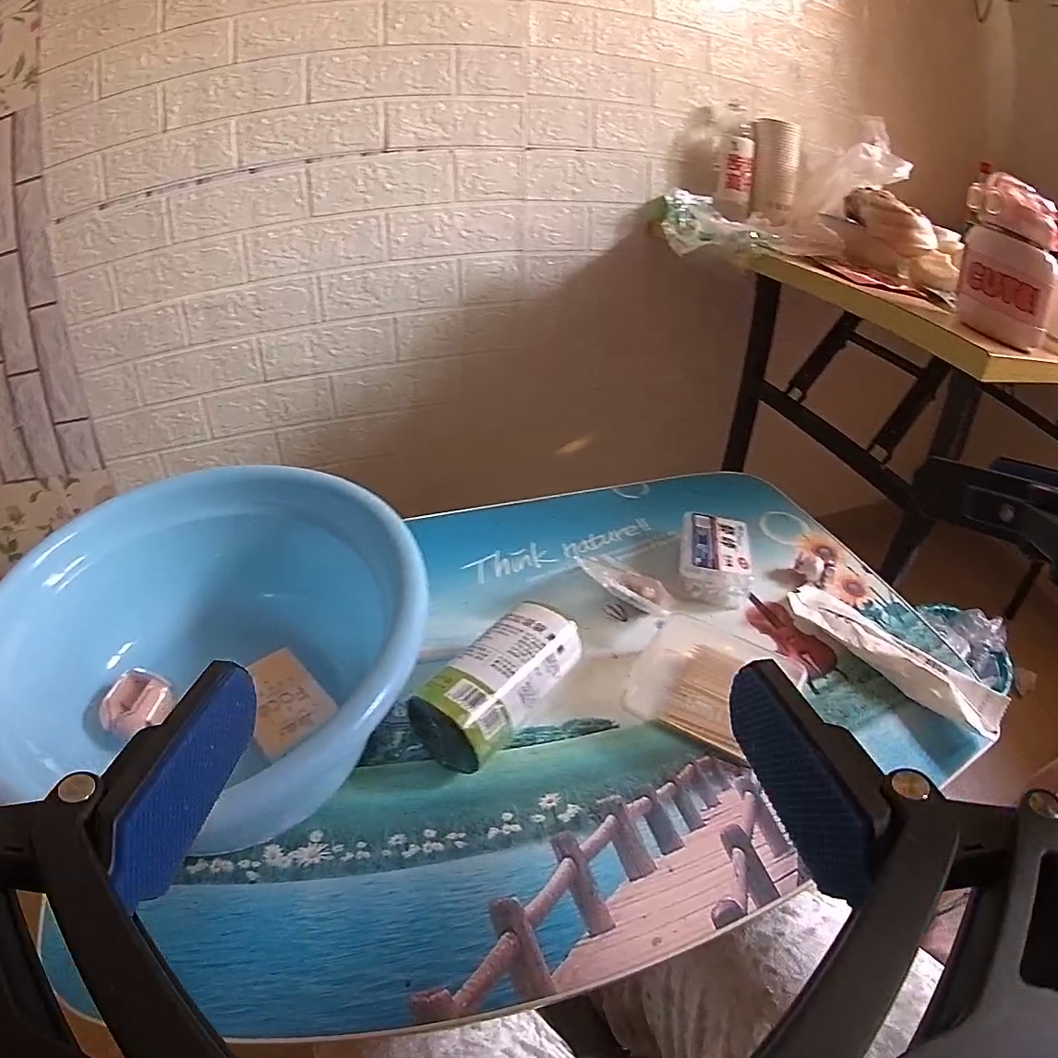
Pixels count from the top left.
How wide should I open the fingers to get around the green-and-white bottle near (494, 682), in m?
0.043m, roughly.

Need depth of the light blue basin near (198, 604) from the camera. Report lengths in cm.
Looks like 33.6cm.

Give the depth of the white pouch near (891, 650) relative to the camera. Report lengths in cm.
The camera is 28.4cm from the white pouch near (891, 650).

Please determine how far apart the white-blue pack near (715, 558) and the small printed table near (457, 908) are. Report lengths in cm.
Close to 27.2cm.

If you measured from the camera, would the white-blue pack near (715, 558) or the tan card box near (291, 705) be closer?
The tan card box is closer.

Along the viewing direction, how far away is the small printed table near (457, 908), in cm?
Estimated at 19.8cm.

